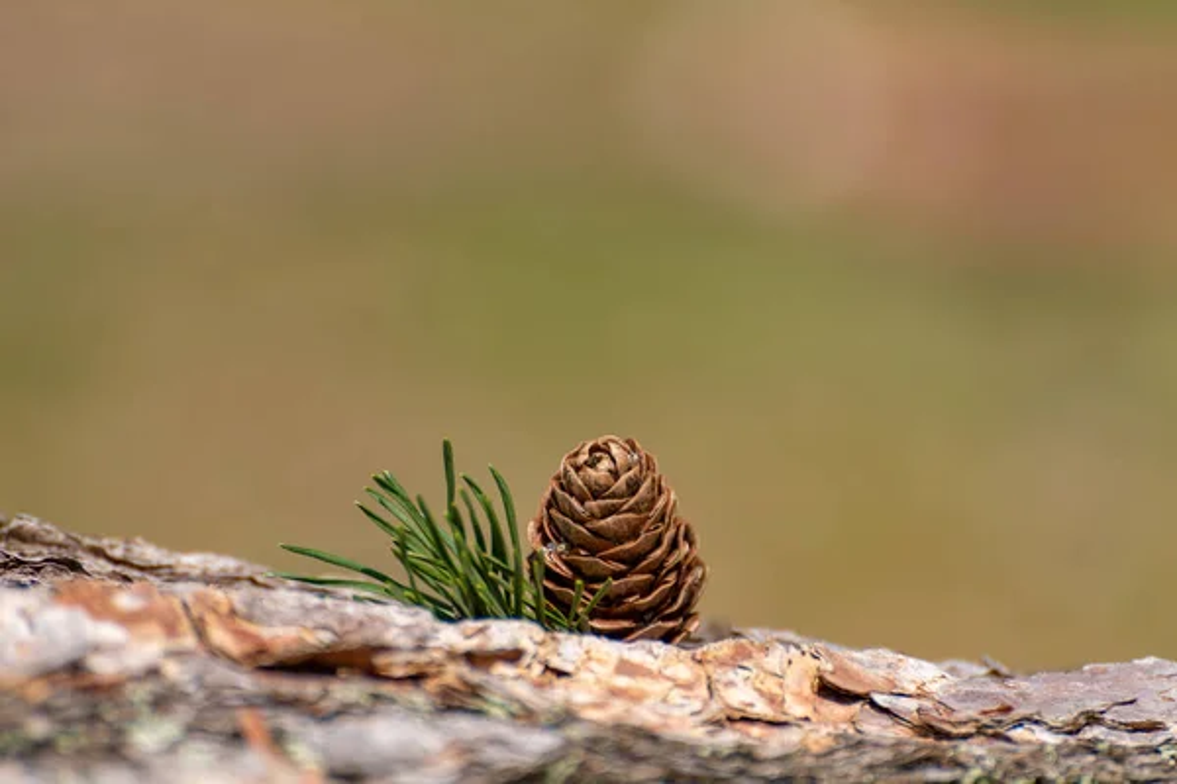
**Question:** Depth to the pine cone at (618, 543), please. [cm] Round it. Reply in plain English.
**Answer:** About 22 cm.

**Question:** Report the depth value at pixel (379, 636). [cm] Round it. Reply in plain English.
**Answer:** Roughly 18 cm from the viewpoint.

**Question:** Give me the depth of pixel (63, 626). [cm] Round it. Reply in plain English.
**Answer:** 17 cm.

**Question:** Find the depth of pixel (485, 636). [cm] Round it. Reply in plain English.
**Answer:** About 19 cm from the camera.

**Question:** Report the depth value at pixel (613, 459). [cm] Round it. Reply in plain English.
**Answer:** Somewhere near 22 cm.

